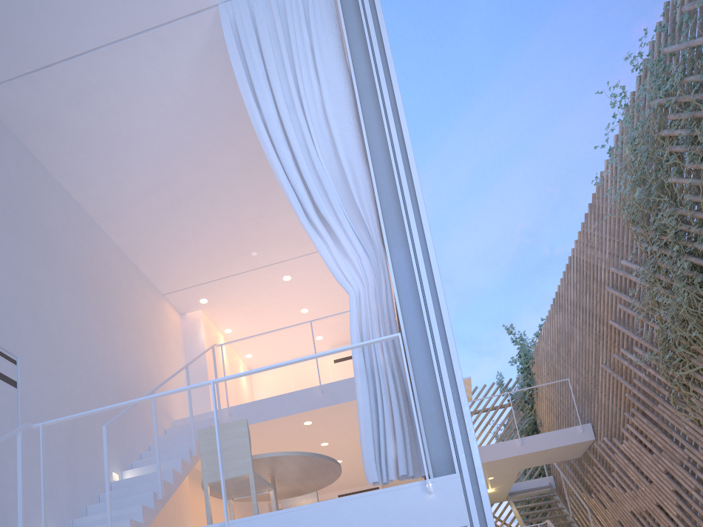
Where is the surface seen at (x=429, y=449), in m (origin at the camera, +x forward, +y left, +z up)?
(1.88, -0.25, -0.56)

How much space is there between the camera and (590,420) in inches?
222

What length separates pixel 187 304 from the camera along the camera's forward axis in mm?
4914

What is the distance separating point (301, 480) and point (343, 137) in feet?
4.50

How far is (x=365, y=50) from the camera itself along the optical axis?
2.85 meters

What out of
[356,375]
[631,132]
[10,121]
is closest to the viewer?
[356,375]

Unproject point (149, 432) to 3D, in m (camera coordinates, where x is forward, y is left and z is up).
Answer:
(3.78, 1.29, -1.00)

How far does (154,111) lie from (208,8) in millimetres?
589

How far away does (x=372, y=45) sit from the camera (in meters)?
2.77

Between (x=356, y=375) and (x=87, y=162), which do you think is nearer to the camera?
(x=356, y=375)

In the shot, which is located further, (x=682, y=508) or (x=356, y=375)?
(x=682, y=508)

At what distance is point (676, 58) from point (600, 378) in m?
2.38

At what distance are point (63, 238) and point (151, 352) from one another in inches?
36.2

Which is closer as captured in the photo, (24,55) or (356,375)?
(356,375)

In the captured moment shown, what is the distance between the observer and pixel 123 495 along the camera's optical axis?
9.68 feet

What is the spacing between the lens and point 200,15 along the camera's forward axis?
3307mm

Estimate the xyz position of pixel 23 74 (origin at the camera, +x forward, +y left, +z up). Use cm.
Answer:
(338, 152, 81)

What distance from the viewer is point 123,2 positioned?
3213mm

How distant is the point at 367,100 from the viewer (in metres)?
2.72

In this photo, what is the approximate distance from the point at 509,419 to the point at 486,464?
363 cm

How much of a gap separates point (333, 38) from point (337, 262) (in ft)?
3.36

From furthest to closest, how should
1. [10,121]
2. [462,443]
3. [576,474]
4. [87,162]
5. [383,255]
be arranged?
[576,474] → [87,162] → [10,121] → [383,255] → [462,443]

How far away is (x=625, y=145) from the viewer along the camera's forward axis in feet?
14.8
